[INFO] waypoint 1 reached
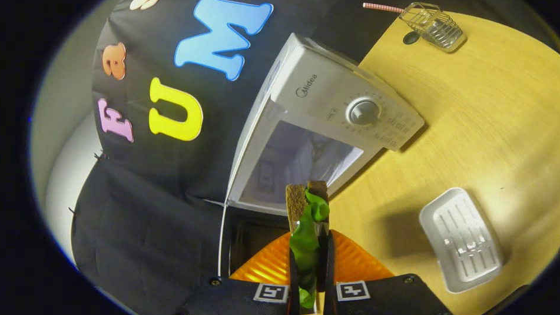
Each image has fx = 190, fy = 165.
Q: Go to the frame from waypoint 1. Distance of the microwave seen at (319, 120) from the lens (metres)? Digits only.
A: 0.247
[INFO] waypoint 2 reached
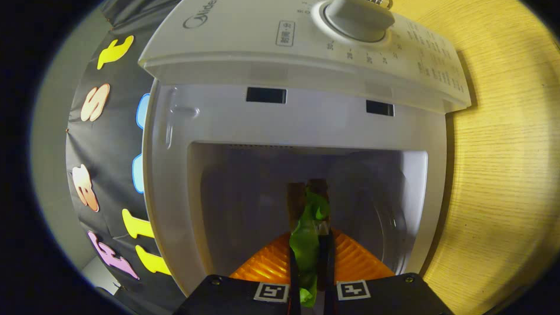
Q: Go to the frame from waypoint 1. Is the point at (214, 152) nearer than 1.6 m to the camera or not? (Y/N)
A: Y
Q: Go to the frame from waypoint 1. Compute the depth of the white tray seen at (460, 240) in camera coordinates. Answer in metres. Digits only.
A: 0.144
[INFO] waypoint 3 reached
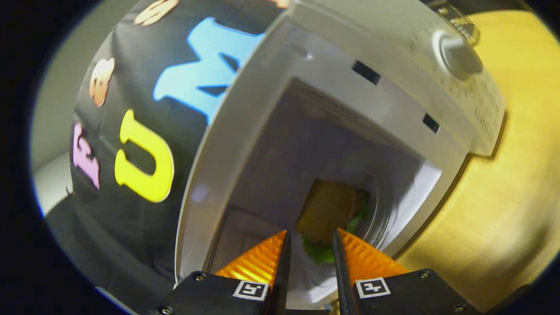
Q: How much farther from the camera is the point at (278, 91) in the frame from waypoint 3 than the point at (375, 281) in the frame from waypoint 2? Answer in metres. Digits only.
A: 0.034
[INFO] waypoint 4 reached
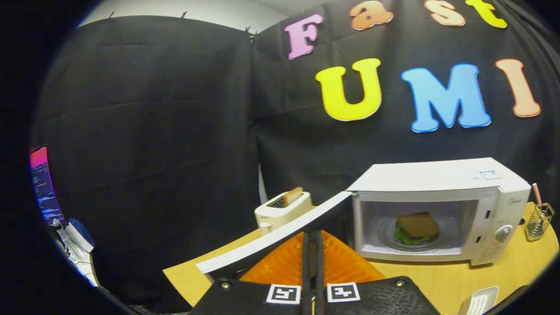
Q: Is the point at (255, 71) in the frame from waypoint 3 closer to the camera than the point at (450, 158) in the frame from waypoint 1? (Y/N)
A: Y
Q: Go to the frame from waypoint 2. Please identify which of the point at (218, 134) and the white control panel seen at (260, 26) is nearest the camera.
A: white control panel seen at (260, 26)
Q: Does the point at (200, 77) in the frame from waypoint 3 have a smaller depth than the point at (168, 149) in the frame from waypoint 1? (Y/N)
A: Y
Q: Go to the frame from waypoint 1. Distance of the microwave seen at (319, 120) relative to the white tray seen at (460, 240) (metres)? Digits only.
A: 0.278
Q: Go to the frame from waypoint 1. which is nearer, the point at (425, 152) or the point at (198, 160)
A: point at (425, 152)
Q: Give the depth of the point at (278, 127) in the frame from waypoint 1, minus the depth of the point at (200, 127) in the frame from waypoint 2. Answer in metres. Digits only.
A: 0.173
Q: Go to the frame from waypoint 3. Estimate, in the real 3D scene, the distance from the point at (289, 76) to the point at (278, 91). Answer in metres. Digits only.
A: 0.011
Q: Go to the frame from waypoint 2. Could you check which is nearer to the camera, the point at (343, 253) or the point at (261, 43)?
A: point at (261, 43)
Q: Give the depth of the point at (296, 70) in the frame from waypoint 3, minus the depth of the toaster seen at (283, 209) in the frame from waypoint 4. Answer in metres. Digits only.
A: -0.480
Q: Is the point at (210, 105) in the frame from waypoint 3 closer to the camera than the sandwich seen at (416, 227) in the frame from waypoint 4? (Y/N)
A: N
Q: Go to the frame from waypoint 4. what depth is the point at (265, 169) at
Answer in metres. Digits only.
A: 1.183
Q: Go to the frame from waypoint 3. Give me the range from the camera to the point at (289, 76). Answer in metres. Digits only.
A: 0.091
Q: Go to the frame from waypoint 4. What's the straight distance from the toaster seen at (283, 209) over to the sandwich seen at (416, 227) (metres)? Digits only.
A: 0.396
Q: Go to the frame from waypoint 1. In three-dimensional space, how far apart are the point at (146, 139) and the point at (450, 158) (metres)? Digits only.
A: 1.186
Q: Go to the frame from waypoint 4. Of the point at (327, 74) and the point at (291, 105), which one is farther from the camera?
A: point at (291, 105)
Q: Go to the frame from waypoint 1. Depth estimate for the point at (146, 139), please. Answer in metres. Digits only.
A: 0.860
